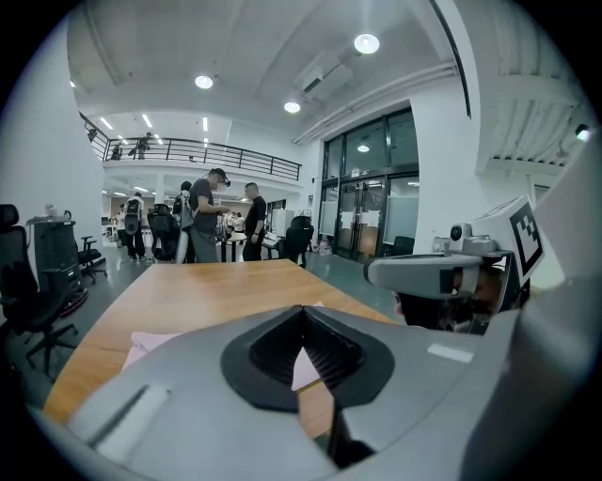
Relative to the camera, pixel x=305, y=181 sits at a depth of 232 in.
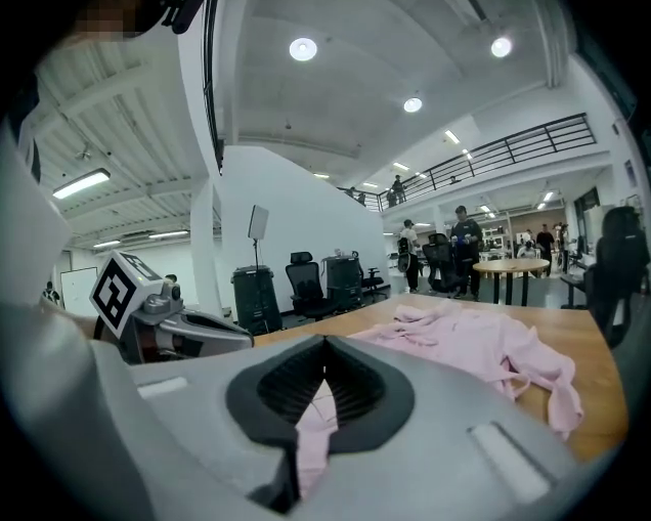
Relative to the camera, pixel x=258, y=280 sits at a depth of 77 in.
